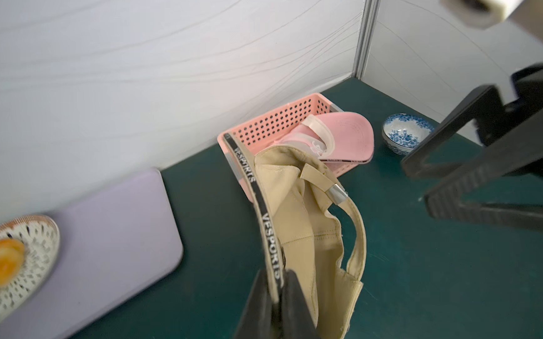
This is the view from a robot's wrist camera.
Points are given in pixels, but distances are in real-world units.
Prompt: How far apart, point to point, are the spot at pixel (277,59) and the spot at pixel (506,277)?
Response: About 62.9 cm.

Prompt: Of the two, the spot at pixel (446,237) and the spot at pixel (524,133), which one is farther back?
Response: The spot at pixel (446,237).

Prompt: Depth check: is the spot at pixel (277,59) in front of the spot at pixel (238,48) from the camera's point of view?
Response: Nope.

Prompt: Please verify whether the lens is less than 70 cm from the spot at pixel (506,277).
Response: Yep.

Prompt: What distance separates the spot at pixel (110,246) from the spot at pixel (441,17)?
Response: About 90.3 cm.

Prompt: Along the viewing direction, how far away is the spot at pixel (441,17)?
Response: About 50.0 cm.

